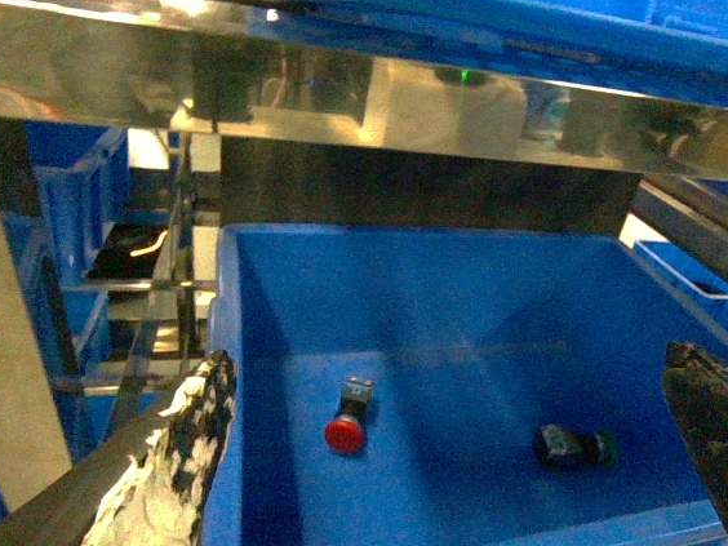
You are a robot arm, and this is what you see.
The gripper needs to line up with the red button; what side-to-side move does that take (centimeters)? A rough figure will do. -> left by 7
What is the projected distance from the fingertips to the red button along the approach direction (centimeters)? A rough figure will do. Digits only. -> 26
